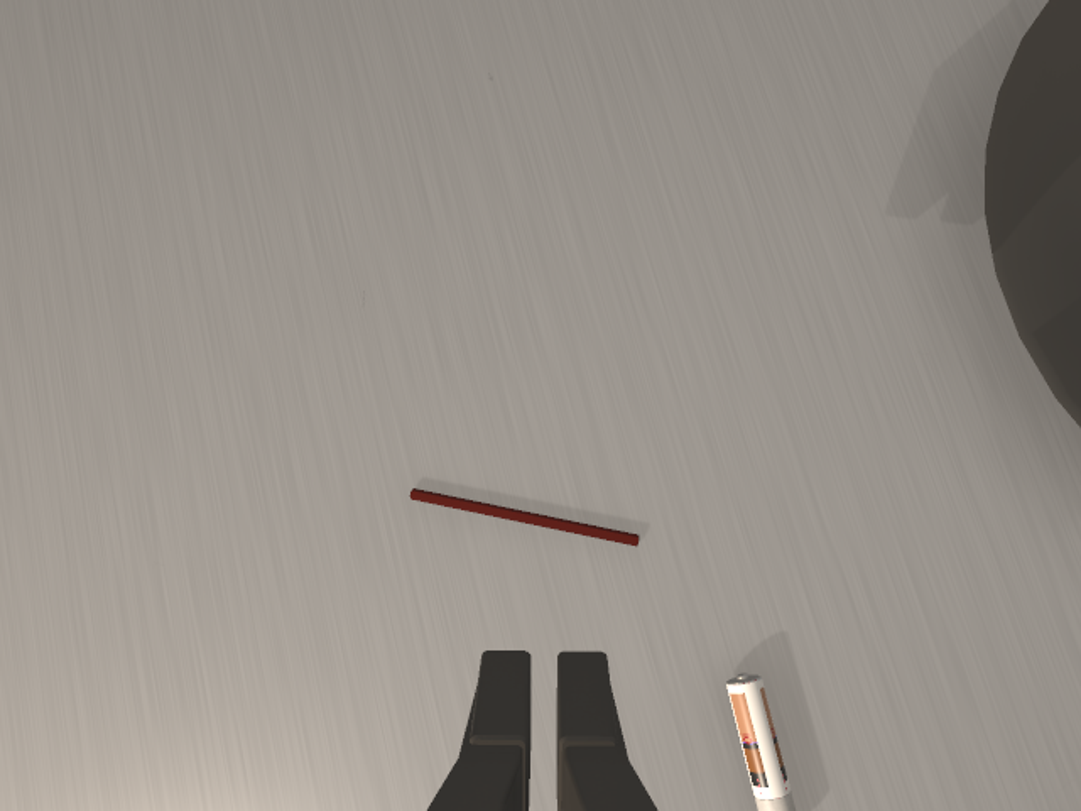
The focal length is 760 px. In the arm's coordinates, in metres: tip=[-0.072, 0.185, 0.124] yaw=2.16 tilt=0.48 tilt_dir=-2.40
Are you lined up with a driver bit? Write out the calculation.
Driver bit: at (526, 517)
Spot straight below the gripper: (567, 639)
Offset right in the image ≈ -0.013 m
Offset up in the image ≈ 0.038 m
Image right, in the arm's axes = (cos(yaw), sin(yaw)) = (cos(2.16), sin(2.16)) = (-0.556, 0.831)
Image up, in the arm's axes = (-sin(yaw), cos(yaw)) = (-0.831, -0.556)
Move = offset right × image right + offset up × image up = -0.013 × (-0.556, 0.831) + 0.038 × (-0.831, -0.556) = (-0.024, -0.032) m
Goal = tip + move = (-0.072, 0.185) + (-0.024, -0.032) = (-0.096, 0.153) m
Length of the move = √((-0.024)² + (-0.032)²) = 0.040 m
Lined up (within 0.02 m)? 0.040 ≥ 0.02, so no
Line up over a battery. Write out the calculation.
Battery: at (760, 744)
Spot straight below the gripper: (567, 639)
Offset right in the image ≈ 0.056 m
Offset up in the image ≈ -0.026 m
Image right, in the arm's axes = (cos(yaw), sin(yaw)) = (cos(2.16), sin(2.16)) = (-0.556, 0.831)
Image up, in the arm's axes = (-sin(yaw), cos(yaw)) = (-0.831, -0.556)
Move = offset right × image right + offset up × image up = 0.056 × (-0.556, 0.831) + (-0.026) × (-0.831, -0.556) = (-0.010, 0.061) m
Goal = tip + move = (-0.072, 0.185) + (-0.010, 0.061) = (-0.082, 0.246) m
Length of the move = √((-0.010)² + 0.061²) = 0.062 m
Already lined up (within 0.02 m)? 0.062 ≥ 0.02, so no
